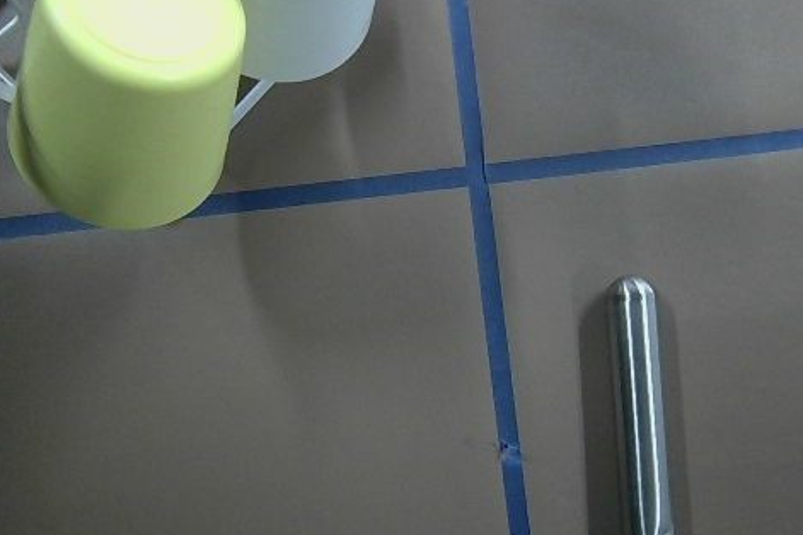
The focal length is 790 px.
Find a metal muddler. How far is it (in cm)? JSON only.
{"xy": [631, 299], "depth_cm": 36.4}
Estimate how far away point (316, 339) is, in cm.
37.5
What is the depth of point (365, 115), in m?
0.378
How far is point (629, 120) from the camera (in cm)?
38.4
